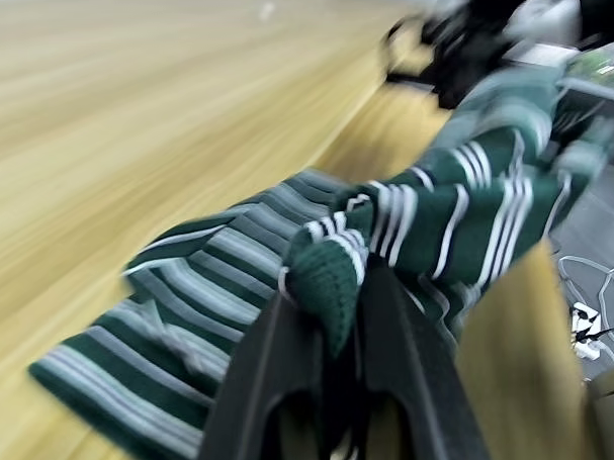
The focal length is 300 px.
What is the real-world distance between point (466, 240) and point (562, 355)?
16.9 cm

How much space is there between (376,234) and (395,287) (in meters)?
0.024

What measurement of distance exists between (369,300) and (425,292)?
1.59 inches

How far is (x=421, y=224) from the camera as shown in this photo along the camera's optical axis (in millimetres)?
97

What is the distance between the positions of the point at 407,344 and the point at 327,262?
0.022m

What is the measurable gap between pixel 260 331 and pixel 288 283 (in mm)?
11

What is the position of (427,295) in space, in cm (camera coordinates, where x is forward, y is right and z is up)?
(9.7, 3.9, -2.1)

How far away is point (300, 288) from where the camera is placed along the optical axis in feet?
0.206

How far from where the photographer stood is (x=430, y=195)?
0.100 m

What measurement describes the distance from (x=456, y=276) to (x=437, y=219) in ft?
0.066

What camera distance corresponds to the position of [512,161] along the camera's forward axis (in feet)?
0.384

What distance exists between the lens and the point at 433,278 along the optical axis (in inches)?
3.84

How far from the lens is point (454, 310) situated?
10.0cm

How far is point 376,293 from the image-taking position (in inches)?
2.64

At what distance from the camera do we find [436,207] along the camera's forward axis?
9.9 centimetres

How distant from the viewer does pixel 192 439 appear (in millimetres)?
130

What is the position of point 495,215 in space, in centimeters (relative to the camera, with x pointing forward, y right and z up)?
(10.4, 6.5, 0.5)

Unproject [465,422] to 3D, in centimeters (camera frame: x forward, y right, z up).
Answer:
(5.0, 2.7, -3.3)
